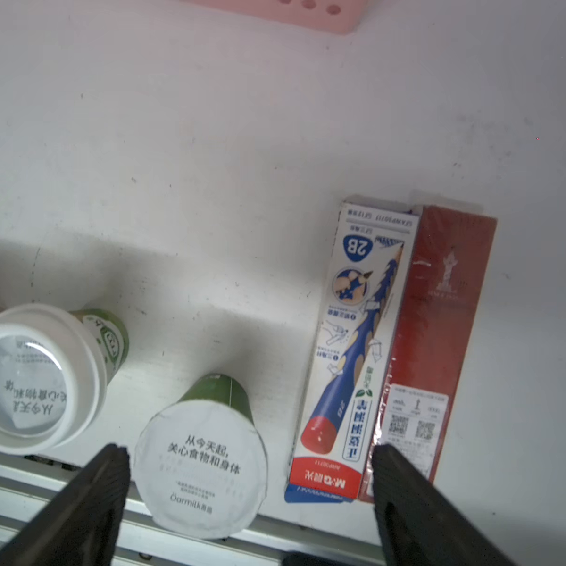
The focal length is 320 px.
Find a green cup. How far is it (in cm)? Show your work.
Position in the image: (201, 470)
Edge pixels: (177, 400), (225, 538)
Apparent size = √((225 - 177)² + (538 - 400)²) = 146 px
Actual size ≈ 6.8 cm
Distance = focal length × actual size / apparent size = 320 × 6.8 / 146 = 14.9 cm
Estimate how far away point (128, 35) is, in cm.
21.3
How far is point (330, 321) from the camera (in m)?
0.208
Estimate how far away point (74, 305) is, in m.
0.228
